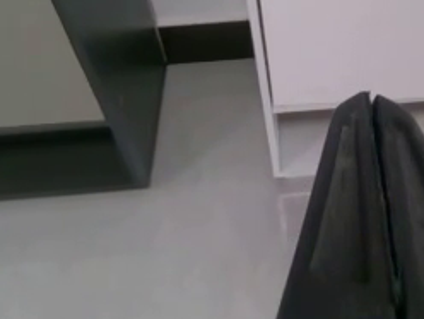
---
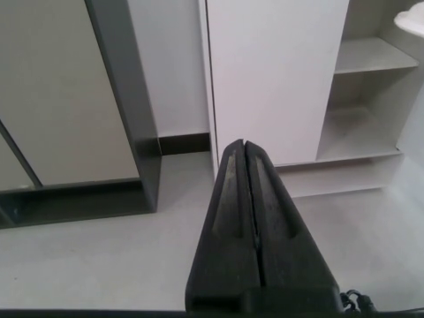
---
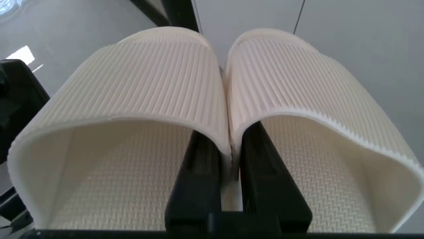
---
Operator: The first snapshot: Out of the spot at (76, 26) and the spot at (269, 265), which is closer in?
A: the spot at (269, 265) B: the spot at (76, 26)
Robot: B
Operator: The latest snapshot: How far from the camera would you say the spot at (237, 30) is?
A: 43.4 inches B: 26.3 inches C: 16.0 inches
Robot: B
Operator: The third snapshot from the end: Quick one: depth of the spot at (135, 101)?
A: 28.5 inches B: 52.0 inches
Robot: A
